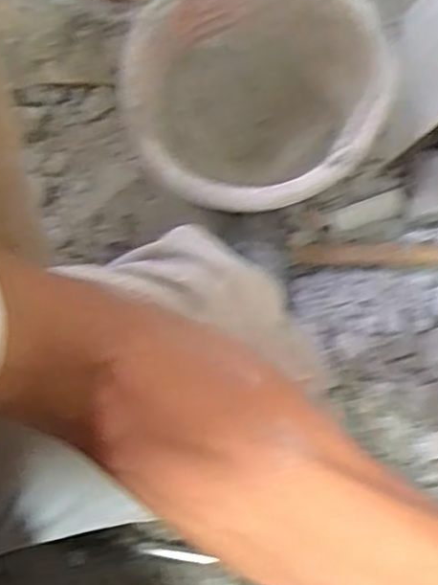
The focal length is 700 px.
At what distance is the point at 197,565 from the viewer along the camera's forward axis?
2.083 ft

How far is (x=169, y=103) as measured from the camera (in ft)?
2.40

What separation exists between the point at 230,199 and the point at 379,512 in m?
0.43

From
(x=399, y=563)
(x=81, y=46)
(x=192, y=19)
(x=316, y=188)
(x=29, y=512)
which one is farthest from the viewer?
(x=81, y=46)

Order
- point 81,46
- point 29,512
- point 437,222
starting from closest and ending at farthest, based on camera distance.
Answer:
point 29,512, point 437,222, point 81,46

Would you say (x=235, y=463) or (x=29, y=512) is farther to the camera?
(x=29, y=512)

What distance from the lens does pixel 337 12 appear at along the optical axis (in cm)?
73.4

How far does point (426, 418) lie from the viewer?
0.71 meters

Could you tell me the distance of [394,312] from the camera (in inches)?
29.63

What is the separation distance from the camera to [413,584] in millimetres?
265

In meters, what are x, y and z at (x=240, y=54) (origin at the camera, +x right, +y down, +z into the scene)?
(0.024, -0.260, 0.783)

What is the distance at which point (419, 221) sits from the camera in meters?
0.80

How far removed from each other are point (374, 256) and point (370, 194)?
91 millimetres

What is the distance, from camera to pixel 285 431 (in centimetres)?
28.3

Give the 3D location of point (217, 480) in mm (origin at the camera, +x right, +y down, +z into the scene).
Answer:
(-1, 76, 281)

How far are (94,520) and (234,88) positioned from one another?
21.13 inches

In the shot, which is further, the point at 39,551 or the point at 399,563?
the point at 39,551

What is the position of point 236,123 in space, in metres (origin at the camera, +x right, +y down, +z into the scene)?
(0.020, -0.190, 0.802)

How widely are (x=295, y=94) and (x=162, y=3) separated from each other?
0.18m

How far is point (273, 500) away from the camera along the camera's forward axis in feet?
0.91

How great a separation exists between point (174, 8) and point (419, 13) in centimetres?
37.2

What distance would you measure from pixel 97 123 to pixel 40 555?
0.50 meters

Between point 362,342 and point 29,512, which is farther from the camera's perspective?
point 362,342
